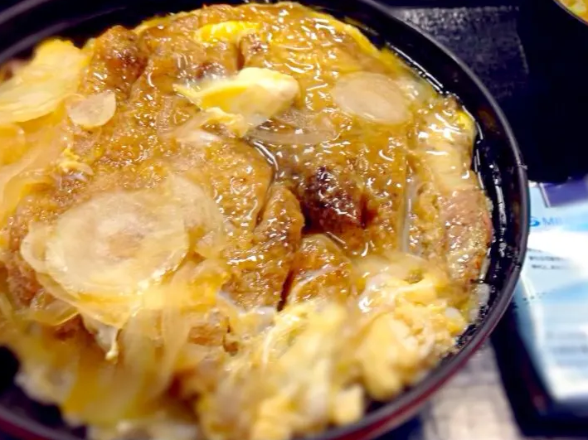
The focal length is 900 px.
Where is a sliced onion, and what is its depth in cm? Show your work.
Location: (116, 244)
Edge pixels: (46, 263), (184, 224)
Size in the image = sqrt((184 - 46)^2 + (263 - 224)^2) = 143 px
Physical size ≈ 3.7 cm
Distance = focal length * physical size / size in the image = 900 * 3.7 / 143 = 23.3 cm
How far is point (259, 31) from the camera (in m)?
0.290
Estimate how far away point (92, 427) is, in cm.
22.4
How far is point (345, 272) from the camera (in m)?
0.246
